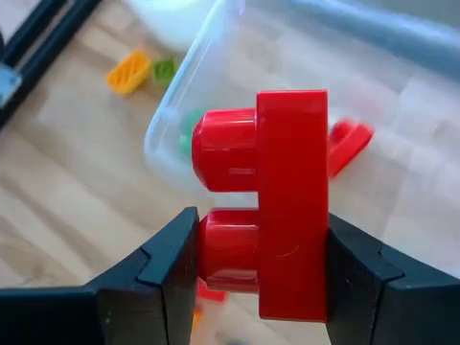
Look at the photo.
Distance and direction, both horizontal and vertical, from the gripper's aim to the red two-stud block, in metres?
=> 0.001 m right and 0.019 m up.
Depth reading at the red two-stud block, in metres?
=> 0.085 m or so.
